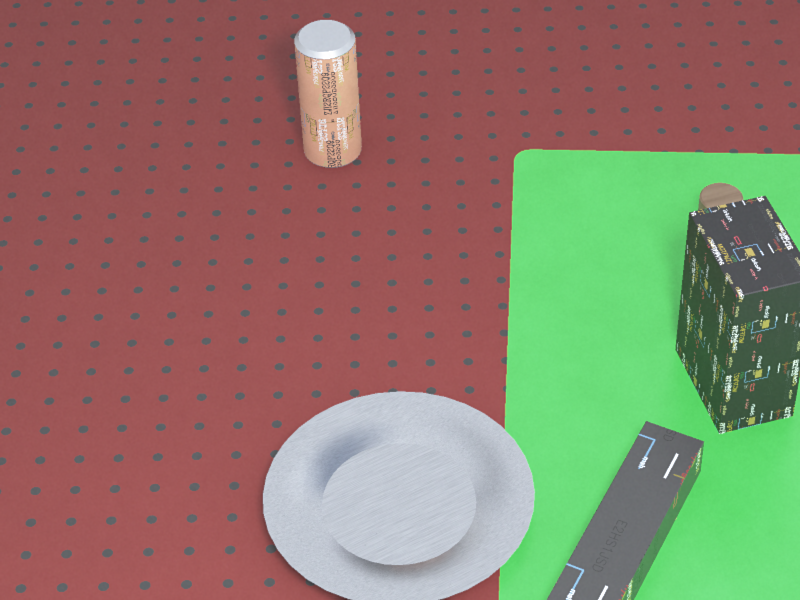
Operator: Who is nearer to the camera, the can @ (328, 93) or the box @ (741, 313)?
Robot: The box
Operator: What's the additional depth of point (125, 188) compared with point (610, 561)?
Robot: 1.2 feet
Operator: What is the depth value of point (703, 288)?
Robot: 5.0 feet
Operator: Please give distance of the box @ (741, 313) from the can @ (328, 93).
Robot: 1.5 feet
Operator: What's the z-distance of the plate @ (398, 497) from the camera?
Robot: 5.1 feet
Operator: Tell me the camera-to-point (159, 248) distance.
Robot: 5.7 feet
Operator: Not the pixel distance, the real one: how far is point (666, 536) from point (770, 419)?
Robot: 0.5 feet
